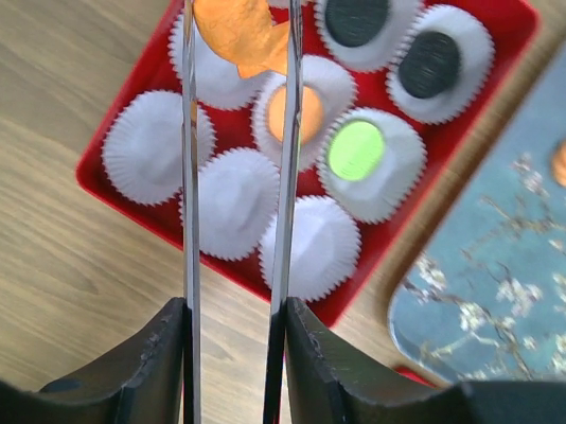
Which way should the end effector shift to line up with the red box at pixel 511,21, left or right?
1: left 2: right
2: right
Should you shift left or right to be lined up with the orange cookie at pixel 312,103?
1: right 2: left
1: right
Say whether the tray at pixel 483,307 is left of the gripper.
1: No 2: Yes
1: No
